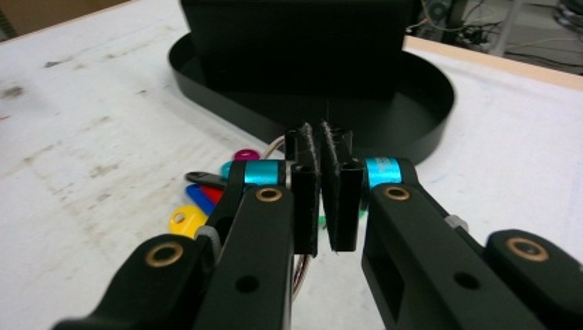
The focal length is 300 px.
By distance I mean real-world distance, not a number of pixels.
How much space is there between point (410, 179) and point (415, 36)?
168.2 centimetres

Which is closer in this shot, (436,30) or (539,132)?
(539,132)

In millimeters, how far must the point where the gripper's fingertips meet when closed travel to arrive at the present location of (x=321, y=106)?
178

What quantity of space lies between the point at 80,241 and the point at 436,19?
1666 millimetres

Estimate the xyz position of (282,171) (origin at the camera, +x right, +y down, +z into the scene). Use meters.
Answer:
(-0.003, 0.002, 0.089)

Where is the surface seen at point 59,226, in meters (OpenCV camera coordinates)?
(-0.158, 0.042, 0.203)

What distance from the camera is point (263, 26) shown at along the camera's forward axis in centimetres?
25.0

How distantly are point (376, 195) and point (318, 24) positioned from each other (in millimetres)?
204

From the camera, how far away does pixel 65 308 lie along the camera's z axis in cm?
16.3

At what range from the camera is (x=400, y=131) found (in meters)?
0.25

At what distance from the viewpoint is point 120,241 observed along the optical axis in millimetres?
191

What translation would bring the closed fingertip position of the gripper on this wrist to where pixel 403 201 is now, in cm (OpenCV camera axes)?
(1.8, 0.2, -4.0)

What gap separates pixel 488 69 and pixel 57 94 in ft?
1.53

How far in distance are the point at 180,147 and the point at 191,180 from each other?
4.7 cm

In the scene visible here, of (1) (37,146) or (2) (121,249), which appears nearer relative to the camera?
(2) (121,249)

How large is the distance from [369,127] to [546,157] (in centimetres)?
13.0

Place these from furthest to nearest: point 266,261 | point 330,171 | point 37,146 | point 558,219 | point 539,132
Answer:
point 37,146
point 539,132
point 558,219
point 330,171
point 266,261

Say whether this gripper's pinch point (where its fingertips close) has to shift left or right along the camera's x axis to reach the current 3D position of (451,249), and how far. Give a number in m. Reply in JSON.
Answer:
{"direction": "right", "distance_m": 0.022}

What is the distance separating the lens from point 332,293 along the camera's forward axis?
0.527 ft

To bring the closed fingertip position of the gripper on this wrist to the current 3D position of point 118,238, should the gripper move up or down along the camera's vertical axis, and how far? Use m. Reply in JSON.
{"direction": "down", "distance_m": 0.042}

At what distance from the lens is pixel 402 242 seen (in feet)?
0.20

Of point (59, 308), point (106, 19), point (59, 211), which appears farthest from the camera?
point (106, 19)

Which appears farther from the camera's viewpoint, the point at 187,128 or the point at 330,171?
the point at 187,128

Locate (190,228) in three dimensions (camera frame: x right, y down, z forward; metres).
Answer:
(-0.062, 0.040, 0.185)

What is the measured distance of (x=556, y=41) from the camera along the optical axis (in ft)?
5.38

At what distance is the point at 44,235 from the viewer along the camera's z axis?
198 mm

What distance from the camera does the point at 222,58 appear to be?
0.920 feet
